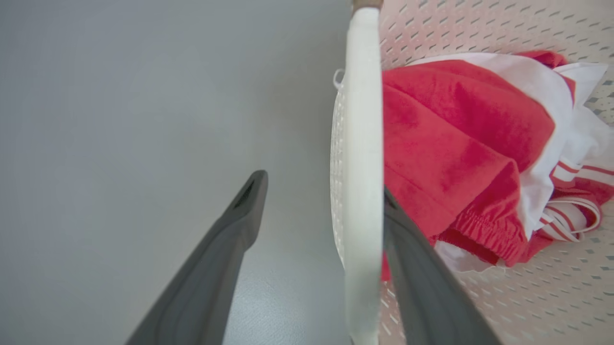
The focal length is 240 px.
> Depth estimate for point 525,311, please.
5.9in
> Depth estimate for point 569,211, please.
7.1in
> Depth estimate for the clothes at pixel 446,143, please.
5.6in
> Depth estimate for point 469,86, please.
5.7in
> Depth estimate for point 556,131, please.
5.8in
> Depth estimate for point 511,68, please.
6.3in
